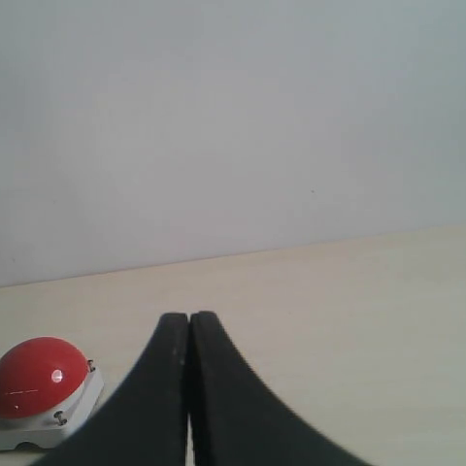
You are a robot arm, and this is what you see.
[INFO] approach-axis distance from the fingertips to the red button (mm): 238
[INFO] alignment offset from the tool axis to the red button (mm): 121 to the left, 196 down
